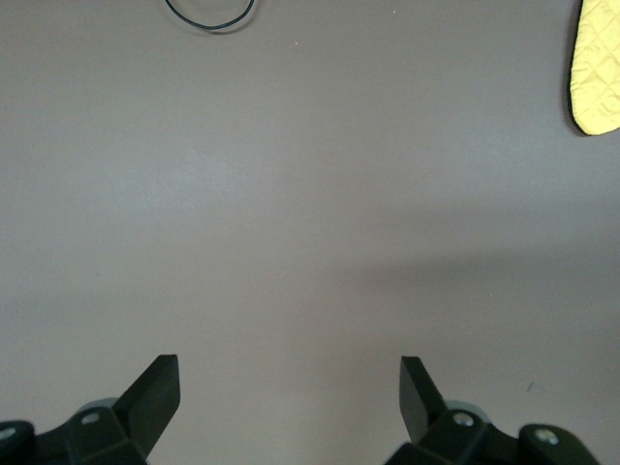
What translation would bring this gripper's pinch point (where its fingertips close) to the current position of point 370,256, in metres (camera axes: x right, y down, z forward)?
(0.103, -0.031, 0.445)

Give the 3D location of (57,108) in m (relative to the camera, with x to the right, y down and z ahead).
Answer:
(-0.400, -0.202, 0.583)

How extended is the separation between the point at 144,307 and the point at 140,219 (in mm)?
146

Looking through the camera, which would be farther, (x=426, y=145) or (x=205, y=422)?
(x=205, y=422)

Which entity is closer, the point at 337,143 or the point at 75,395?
the point at 337,143

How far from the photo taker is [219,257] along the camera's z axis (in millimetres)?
610

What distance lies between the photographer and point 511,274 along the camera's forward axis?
24.17 inches

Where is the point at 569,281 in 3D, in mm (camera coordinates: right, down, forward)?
(424, 74, 616)

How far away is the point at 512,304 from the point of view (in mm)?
620

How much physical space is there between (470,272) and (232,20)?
0.546 m

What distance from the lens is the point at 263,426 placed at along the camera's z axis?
25.37 inches

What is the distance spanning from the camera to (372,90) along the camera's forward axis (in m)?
0.580

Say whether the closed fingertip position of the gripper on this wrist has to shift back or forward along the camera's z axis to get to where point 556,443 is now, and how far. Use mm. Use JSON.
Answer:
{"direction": "back", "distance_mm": 71}

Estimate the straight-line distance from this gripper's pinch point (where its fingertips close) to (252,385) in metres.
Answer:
0.516

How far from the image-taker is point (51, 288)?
615 millimetres

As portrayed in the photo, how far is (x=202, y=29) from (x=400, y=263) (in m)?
0.478

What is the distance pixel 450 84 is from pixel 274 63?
27.5cm

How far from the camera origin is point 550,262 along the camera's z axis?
612mm

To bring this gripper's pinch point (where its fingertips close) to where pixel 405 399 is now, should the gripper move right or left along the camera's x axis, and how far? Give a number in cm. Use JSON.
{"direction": "right", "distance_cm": 4.6}

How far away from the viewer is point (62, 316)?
0.621 meters

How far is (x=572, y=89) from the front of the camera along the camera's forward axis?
0.569 m

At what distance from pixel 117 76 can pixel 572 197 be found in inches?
29.31

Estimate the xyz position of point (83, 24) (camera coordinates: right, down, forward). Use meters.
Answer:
(-0.350, -0.324, 0.569)

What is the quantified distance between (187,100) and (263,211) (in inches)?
8.25

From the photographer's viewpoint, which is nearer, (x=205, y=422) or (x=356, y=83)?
(x=356, y=83)
